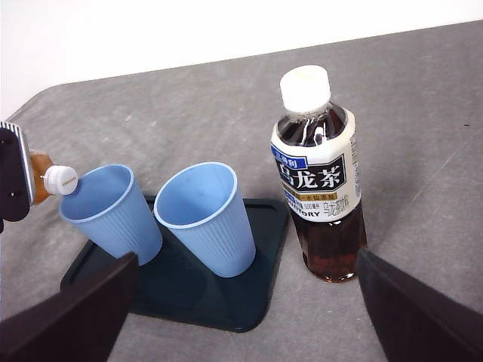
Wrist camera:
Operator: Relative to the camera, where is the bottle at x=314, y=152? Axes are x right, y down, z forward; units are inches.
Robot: (1.7, -0.7, 8.7)
